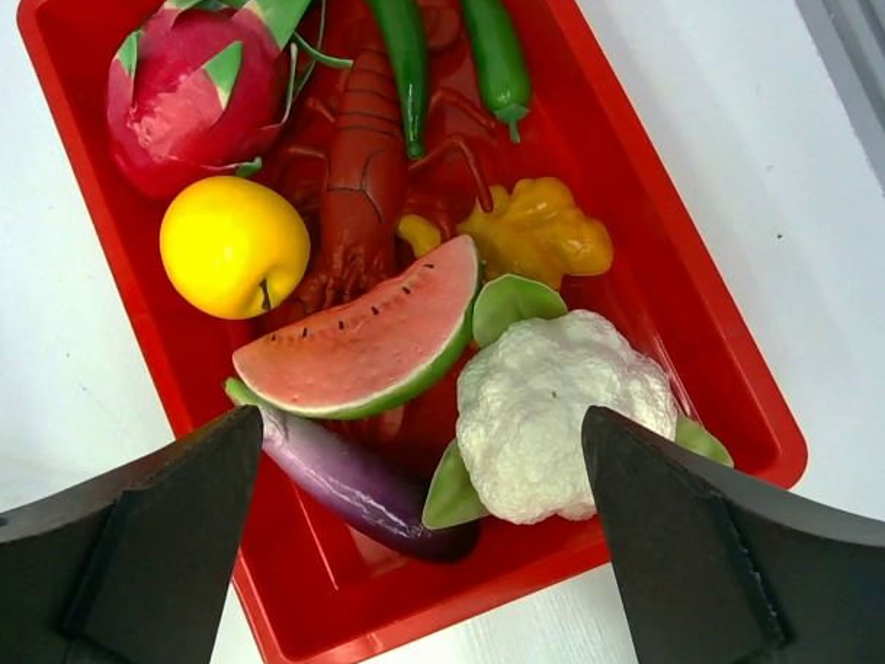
If a person has spotted the white cauliflower, is looking rightward in the picture the right advice for finding the pink dragon fruit located at (198,84)?
=> no
Is the white cauliflower in the direction the gripper goes when it moves left in the camera image?
=> no
If the frame were rotated by two half-turns, where would the eggplant sit relative to the pink dragon fruit located at (198,84), left or right?
=> right
Reading the photo row by row from the top, which of the eggplant or the red lobster would you reach first?
=> the red lobster
